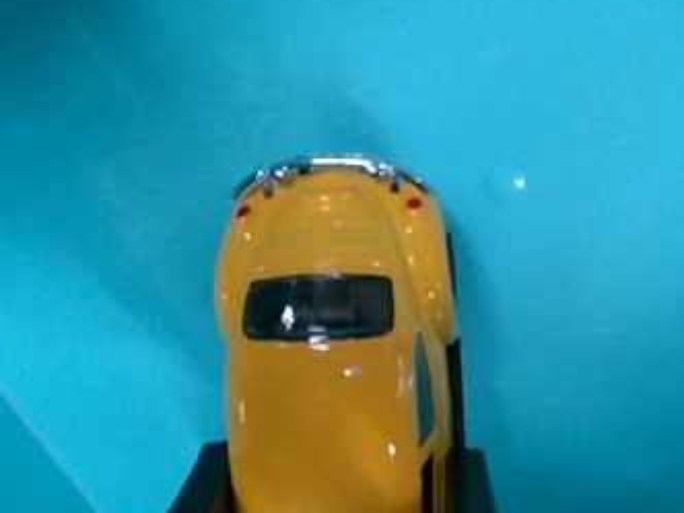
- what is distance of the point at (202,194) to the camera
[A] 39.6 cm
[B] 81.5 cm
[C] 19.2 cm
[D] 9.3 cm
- [C]
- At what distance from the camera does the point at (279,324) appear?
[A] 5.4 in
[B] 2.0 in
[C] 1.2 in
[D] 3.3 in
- [A]
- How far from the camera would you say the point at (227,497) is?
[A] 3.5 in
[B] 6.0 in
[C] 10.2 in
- [B]
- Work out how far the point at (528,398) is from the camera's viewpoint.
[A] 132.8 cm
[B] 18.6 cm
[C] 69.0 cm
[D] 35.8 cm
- [B]
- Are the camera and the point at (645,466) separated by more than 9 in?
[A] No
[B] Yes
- [A]
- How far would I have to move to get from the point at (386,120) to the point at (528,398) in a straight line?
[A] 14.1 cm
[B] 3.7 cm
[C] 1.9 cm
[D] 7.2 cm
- [D]
